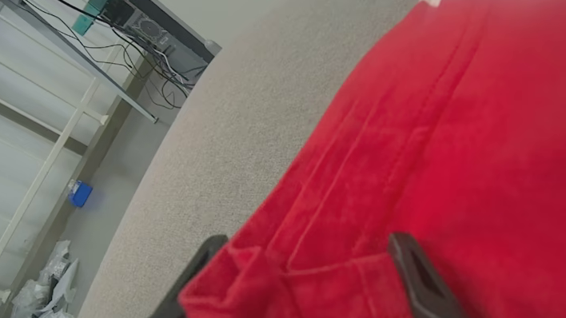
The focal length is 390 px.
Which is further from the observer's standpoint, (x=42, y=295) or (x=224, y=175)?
(x=42, y=295)

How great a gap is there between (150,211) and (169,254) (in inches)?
4.90

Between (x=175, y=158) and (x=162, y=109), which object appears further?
(x=162, y=109)

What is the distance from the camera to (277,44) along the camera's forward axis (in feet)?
1.261

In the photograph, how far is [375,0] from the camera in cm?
27.6

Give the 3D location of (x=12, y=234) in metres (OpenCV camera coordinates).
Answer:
(-1.341, 0.377, 1.963)

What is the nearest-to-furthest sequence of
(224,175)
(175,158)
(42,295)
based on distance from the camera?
1. (224,175)
2. (175,158)
3. (42,295)

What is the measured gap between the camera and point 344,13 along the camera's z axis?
0.999ft

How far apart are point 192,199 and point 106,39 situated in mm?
1910

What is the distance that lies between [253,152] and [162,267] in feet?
0.394

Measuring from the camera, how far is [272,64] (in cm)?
36.2

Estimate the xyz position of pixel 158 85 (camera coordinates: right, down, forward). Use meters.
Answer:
(-0.626, -0.360, 2.080)

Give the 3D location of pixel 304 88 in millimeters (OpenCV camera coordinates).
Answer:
(15, -48, 281)

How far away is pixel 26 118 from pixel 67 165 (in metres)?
0.288

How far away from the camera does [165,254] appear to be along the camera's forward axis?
32.1 centimetres

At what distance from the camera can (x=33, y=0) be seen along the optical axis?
1499 mm

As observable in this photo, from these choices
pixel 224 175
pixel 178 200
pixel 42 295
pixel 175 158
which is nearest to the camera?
pixel 224 175

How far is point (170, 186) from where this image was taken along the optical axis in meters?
0.412

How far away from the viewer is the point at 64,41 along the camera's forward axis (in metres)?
1.594

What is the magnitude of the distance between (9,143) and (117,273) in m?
1.994

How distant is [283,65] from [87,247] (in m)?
1.714

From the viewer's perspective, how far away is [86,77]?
2.224 meters
